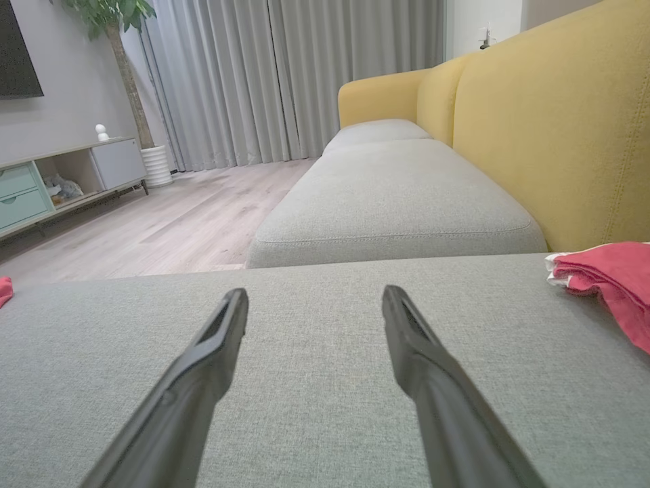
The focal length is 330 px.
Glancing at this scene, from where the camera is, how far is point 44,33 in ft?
7.919

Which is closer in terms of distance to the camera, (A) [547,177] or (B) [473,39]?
(A) [547,177]

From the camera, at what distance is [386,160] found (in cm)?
107.3

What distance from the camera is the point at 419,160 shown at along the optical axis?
101.7 centimetres

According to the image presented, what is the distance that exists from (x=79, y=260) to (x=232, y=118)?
249.4 cm

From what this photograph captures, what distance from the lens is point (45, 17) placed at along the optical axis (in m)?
2.431

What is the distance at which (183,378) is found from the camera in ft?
0.225

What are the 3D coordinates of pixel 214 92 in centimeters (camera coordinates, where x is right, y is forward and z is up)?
(-117.0, 359.1, 159.2)

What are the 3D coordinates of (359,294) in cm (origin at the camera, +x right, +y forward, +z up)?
(3.4, 33.8, -5.2)

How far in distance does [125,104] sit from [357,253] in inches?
138.98

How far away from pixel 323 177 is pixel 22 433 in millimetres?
835

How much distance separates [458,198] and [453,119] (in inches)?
37.94

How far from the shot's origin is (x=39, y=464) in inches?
7.50

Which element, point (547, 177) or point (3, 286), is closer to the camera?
point (3, 286)

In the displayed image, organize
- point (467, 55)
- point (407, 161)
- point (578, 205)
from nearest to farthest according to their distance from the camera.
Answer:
point (578, 205), point (407, 161), point (467, 55)

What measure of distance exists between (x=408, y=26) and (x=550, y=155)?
3.136 metres

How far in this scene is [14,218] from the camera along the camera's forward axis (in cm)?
179.4

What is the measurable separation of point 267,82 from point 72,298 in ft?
11.547

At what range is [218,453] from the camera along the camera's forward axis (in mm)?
187

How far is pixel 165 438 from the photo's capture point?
5.7 centimetres

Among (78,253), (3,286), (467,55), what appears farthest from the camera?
(78,253)

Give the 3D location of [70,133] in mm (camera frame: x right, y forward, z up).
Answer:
(-2002, 2574, 876)

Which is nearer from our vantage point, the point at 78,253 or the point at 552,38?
the point at 552,38
